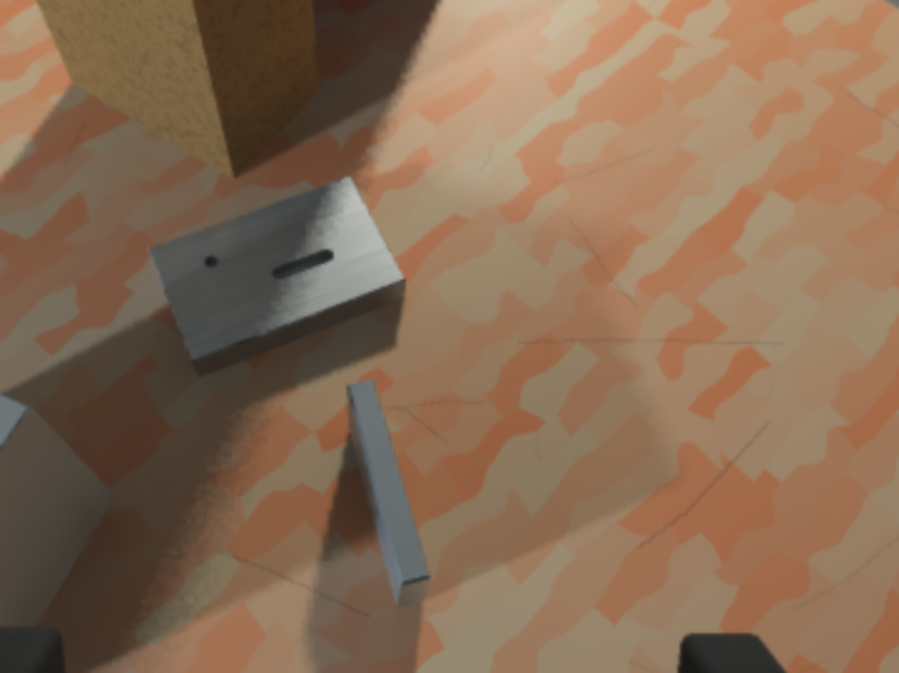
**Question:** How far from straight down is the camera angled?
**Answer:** About 28 degrees.

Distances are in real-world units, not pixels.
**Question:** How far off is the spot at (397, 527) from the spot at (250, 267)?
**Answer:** About 4 in.

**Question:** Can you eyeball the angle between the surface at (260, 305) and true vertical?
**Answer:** About 90 degrees.

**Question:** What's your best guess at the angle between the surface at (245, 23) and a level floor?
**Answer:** About 90 degrees.

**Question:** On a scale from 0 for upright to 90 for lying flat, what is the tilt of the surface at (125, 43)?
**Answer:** About 0 degrees.

